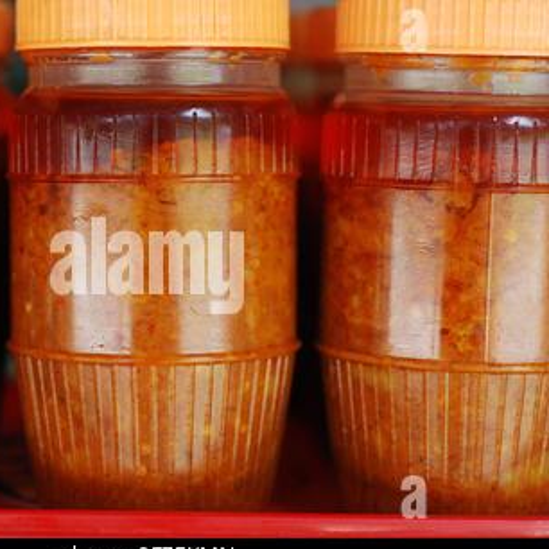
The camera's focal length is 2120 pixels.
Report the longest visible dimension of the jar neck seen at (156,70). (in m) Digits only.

0.07

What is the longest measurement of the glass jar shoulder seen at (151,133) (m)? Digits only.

0.07

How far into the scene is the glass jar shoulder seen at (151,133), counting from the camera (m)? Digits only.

0.57

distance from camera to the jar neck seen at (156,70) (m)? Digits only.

0.57

